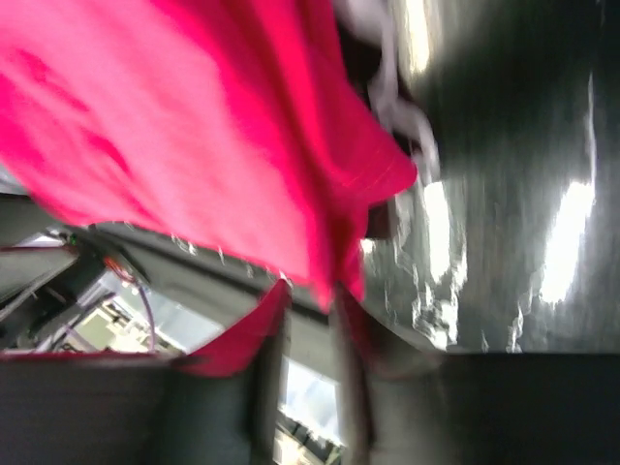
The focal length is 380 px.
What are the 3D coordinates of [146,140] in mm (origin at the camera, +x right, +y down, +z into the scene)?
(-65, -37, 147)

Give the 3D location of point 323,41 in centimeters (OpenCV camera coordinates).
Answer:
(0.2, -5.2, 10.1)

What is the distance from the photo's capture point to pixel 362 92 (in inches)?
4.57

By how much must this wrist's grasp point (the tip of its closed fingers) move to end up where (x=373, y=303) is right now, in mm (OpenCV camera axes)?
(19, 1, -36)

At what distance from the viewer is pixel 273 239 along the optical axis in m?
0.152

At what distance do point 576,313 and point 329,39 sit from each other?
0.421 ft

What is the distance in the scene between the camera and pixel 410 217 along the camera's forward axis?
0.148 m

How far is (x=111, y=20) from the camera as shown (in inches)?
4.28

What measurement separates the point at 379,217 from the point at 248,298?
6.7cm

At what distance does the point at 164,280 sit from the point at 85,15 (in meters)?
0.388

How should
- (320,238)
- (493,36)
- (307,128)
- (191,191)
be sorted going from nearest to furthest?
(493,36) → (307,128) → (320,238) → (191,191)

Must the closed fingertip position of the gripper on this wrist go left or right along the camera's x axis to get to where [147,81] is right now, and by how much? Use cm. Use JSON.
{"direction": "left", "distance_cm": 5.1}

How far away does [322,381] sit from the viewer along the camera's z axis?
0.417m

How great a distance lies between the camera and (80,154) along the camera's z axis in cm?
18.1

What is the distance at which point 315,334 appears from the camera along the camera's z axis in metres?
0.310

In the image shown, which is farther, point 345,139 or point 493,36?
point 345,139

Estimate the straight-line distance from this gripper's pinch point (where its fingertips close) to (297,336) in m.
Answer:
0.204

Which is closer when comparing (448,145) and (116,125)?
(448,145)

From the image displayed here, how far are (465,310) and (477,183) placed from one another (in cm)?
7.8

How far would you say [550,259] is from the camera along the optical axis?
126mm

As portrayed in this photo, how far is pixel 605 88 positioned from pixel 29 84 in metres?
0.201

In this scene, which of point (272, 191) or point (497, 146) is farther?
point (272, 191)

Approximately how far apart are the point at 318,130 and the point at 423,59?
0.033 m

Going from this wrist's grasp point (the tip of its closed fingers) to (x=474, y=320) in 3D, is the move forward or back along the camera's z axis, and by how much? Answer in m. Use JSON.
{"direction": "forward", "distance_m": 0.027}

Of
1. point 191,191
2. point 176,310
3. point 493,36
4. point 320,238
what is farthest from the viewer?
point 176,310

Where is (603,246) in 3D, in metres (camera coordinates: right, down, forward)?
(0.086, 0.003, 0.111)

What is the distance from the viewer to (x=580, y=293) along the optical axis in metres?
0.129
